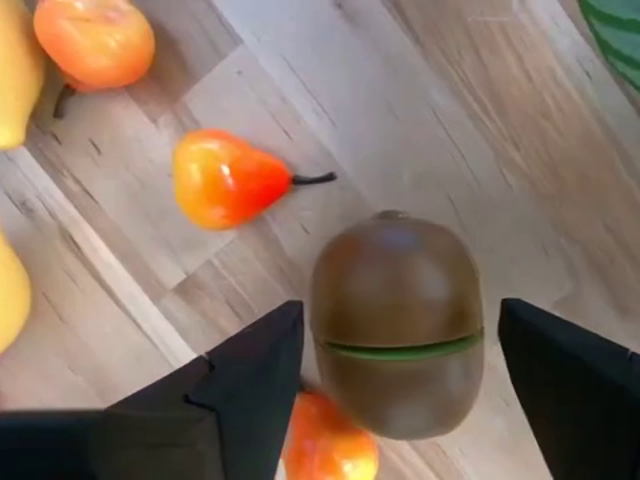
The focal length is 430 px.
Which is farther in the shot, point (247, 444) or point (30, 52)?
point (30, 52)

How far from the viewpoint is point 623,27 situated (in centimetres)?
9.3

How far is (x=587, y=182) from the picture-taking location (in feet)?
0.444

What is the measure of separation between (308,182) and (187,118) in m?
0.049

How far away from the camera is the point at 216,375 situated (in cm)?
6.9

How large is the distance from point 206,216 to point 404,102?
0.246 feet

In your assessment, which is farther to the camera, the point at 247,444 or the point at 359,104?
the point at 359,104

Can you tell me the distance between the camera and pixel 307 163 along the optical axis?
0.153 meters

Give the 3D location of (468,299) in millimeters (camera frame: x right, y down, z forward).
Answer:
(40, 16, 113)

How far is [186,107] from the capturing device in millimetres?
158

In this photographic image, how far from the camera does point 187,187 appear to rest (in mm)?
133

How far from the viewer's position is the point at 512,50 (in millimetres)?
135

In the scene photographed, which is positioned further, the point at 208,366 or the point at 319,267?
the point at 319,267

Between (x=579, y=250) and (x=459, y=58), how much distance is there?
77mm

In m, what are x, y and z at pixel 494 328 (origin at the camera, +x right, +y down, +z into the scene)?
(0.062, 0.032, 0.148)

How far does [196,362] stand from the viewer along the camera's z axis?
74 millimetres

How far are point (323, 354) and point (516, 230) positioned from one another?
0.078 meters
